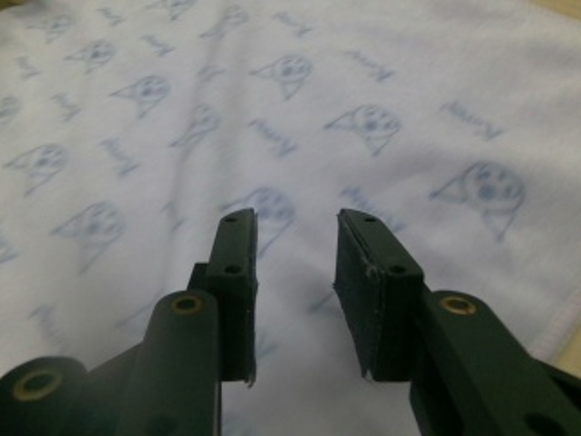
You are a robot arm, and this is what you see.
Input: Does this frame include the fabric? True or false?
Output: true
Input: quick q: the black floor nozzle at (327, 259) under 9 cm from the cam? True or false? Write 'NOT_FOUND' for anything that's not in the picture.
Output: NOT_FOUND
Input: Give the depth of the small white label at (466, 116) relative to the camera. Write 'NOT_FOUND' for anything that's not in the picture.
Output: NOT_FOUND
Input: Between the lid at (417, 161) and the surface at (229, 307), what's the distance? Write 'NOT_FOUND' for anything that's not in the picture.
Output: NOT_FOUND
